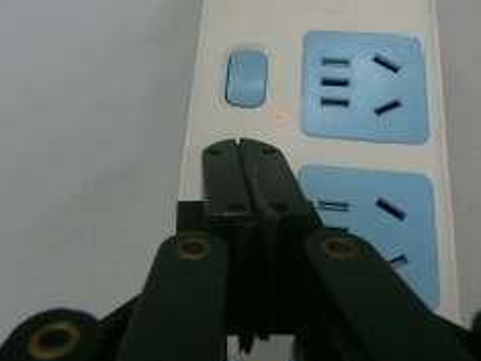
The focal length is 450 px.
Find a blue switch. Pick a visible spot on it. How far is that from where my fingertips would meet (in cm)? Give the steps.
Where the fingertips would meet: at (240, 175), depth ≈ 11.4 cm
Blue switch: at (244, 78), depth ≈ 12.9 cm
Forward = object depth − fingertip depth = 12.9 − 11.4 = 1.5 cm
Right of the fingertips ≈ 0.2 cm
Down from the fingertips ≈ -2.7 cm
Straight-line distance = √(forward² + right² + down²) = √(1.5² + 0.2² + (-2.7)²) = 3.1 cm
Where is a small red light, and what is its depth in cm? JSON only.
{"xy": [279, 117], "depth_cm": 12.4}
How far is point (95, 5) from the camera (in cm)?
17.7
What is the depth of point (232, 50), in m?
0.133
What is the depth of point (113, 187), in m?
0.151
